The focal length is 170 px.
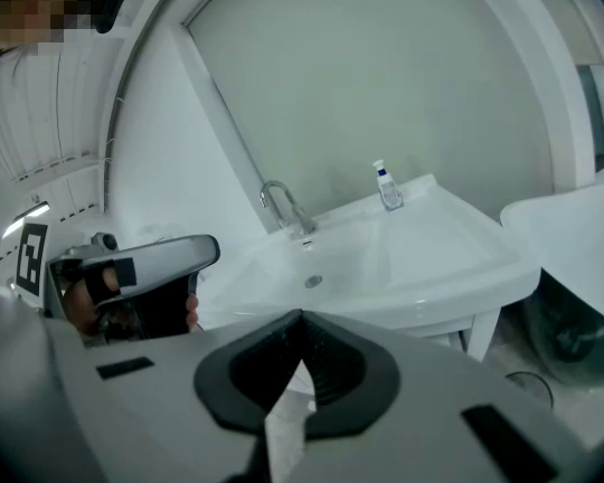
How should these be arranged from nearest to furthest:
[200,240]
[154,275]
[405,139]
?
[154,275], [200,240], [405,139]

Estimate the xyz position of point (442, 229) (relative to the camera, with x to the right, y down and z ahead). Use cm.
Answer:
(27.1, -1.9, 26.7)

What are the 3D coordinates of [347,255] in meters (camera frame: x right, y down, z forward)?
(0.149, 0.047, 0.543)

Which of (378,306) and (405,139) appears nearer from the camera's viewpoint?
(378,306)

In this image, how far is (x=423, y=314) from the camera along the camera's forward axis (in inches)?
6.87

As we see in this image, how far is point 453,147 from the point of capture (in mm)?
482

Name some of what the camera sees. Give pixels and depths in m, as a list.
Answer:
- sink (404, 253): 0.283 m

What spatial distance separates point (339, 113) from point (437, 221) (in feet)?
1.980

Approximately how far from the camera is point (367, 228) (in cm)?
51.1

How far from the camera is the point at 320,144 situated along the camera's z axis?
0.692 meters

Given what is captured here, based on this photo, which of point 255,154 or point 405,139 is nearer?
point 405,139

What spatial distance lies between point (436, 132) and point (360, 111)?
328mm

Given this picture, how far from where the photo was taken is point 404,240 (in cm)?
32.1

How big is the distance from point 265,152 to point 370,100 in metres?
0.556

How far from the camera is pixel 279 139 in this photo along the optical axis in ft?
2.438

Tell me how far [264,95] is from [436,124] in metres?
0.795

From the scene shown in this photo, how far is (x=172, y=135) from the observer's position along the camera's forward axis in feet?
2.554

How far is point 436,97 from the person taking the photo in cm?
41.7
